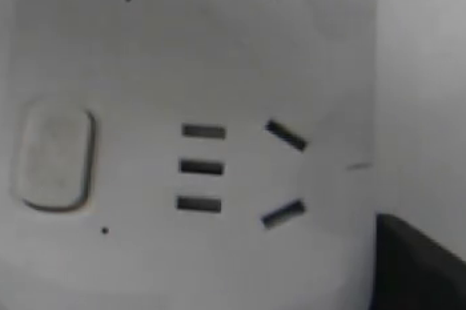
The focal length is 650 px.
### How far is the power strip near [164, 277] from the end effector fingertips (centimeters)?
That's about 1.8 centimeters.

